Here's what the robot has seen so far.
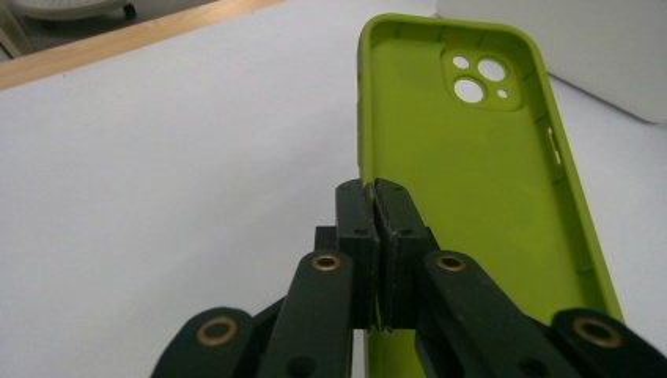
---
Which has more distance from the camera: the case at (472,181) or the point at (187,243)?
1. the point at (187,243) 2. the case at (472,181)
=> 1.
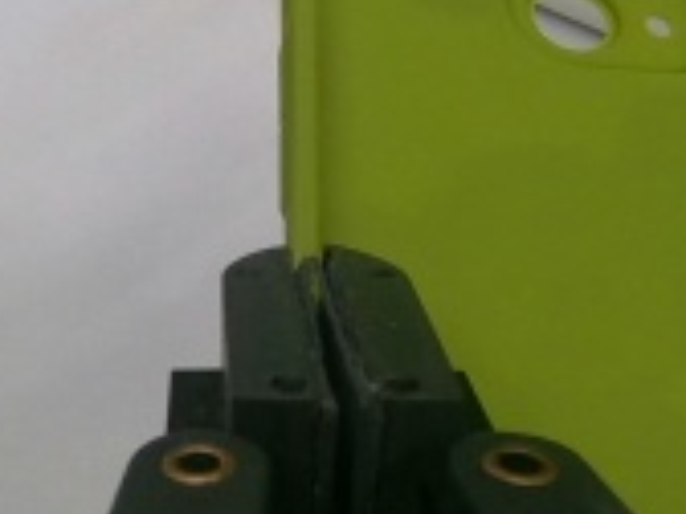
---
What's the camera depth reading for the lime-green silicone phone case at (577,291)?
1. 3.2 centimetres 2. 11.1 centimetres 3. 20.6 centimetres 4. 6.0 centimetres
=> 2.
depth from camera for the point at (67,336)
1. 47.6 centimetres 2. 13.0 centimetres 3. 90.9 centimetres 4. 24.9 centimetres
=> 4.
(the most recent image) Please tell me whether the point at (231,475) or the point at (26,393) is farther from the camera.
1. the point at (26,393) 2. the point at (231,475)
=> 1.
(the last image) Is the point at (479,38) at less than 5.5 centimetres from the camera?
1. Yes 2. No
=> 2.
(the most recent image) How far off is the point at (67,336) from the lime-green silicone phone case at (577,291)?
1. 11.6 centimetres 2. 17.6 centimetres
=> 2.
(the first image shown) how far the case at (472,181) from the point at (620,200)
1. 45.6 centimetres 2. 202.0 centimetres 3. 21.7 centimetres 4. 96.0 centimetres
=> 3.
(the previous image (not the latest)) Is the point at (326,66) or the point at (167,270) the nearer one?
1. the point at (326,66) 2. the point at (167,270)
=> 2.
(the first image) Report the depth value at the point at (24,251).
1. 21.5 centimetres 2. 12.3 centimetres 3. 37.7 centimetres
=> 1.
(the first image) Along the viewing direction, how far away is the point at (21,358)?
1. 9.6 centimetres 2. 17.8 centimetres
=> 2.
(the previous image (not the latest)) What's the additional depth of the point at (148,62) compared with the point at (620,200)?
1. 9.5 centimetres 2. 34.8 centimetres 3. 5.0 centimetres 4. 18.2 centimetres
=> 1.
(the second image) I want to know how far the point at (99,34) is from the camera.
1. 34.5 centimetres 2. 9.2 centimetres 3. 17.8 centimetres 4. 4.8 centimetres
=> 1.
